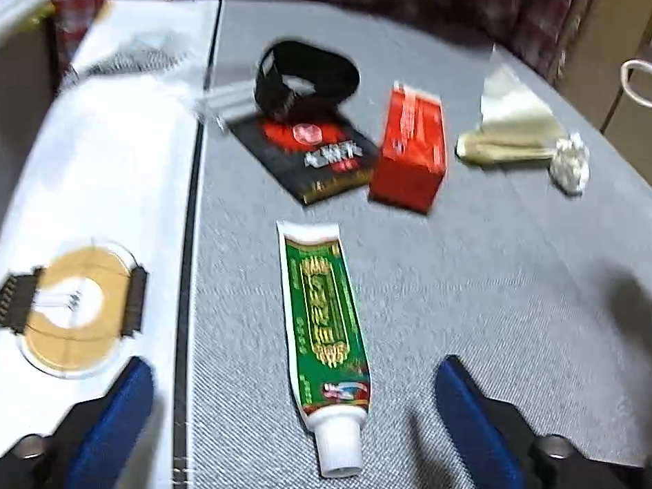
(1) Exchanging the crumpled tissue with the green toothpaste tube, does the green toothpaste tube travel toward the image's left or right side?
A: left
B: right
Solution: B
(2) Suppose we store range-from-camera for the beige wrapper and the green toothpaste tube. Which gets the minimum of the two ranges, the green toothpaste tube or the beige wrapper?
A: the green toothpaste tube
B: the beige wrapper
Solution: A
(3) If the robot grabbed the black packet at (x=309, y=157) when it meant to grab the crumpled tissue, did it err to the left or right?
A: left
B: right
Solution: A
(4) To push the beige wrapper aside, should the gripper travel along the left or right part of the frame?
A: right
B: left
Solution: A
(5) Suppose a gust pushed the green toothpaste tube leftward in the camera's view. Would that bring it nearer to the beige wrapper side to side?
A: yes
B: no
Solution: B
